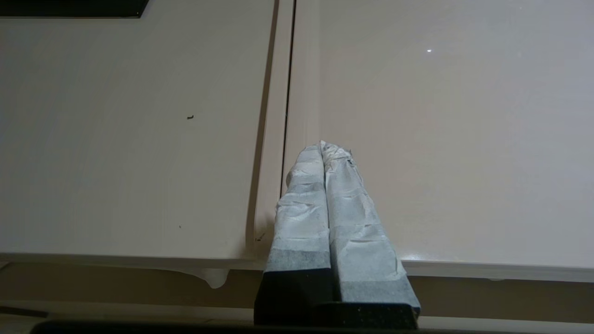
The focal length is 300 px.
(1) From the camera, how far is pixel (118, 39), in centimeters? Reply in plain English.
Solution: As far as I can tell, pixel (118, 39) is 29.9 centimetres from the camera.
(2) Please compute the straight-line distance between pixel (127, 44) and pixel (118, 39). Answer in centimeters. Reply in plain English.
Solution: A straight line from pixel (127, 44) to pixel (118, 39) would be 1.6 centimetres long.
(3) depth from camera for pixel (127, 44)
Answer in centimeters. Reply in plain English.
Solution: Relative to the camera, pixel (127, 44) sits at a depth of 29.4 centimetres.
